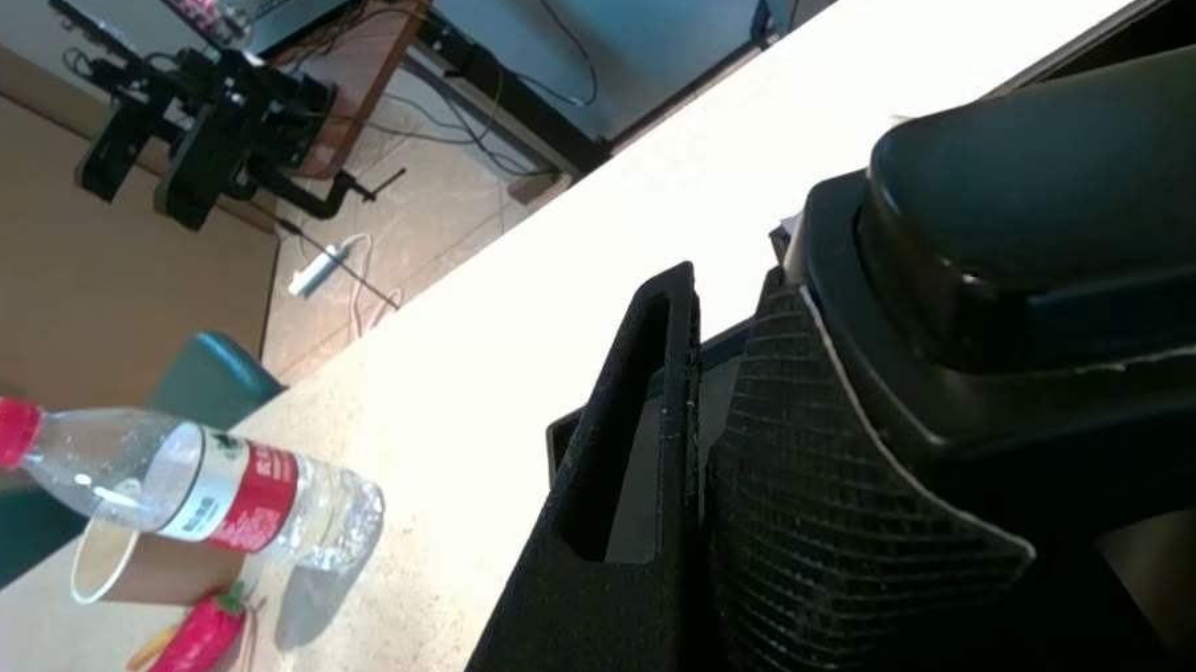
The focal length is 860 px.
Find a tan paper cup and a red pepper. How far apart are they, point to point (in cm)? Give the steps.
Tan paper cup: pixel (131, 566), depth: about 53.6 cm
Red pepper: pixel (208, 632), depth: about 56.6 cm
Difference in the image plane: about 6.1 cm
Depth difference = 56.6 - 53.6 = 3.0 cm
Distance = sqrt(difference in the image plane^2 + depth difference^2) = sqrt(6.1^2 + 3.0^2) = 6.8 cm
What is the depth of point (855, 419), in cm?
6.0
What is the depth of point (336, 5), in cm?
110.9
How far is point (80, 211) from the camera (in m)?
2.347
